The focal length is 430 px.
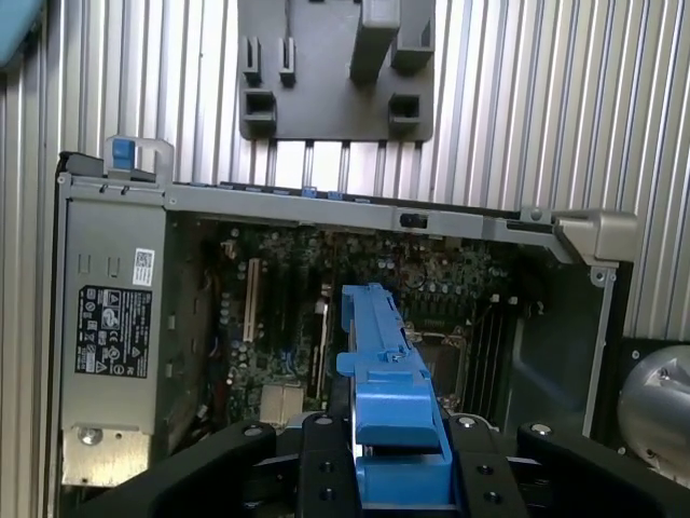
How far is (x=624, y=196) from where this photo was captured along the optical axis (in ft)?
1.58

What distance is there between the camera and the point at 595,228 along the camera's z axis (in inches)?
12.39

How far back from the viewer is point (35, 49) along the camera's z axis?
0.44 m

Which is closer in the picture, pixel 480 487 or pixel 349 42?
pixel 480 487

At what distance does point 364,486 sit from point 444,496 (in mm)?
19

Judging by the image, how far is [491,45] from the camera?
1.513ft

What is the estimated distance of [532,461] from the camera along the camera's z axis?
0.11m

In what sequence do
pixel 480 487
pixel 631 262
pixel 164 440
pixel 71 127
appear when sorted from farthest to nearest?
pixel 71 127 > pixel 164 440 > pixel 631 262 > pixel 480 487

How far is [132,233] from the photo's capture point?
29.6 centimetres

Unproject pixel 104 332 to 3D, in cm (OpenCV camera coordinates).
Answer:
(-17.2, 4.9, 30.3)

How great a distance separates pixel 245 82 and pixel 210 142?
0.07m

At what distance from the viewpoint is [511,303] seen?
46.6 cm

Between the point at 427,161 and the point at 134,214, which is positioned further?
the point at 427,161

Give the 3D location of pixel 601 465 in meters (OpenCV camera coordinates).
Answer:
(0.059, 0.046, 0.097)

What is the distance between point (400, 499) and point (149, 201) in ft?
0.86

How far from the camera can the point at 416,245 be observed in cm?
45.4

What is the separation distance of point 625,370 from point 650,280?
11.2 centimetres

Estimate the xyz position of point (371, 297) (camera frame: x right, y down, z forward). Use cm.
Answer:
(1.4, 1.7, 22.3)

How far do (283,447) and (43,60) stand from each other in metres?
0.51

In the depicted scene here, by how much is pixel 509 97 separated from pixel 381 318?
385 millimetres

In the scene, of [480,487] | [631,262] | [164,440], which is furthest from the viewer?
[164,440]

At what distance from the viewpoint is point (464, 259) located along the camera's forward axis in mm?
462

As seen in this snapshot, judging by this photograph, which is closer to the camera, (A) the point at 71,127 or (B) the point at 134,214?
(B) the point at 134,214
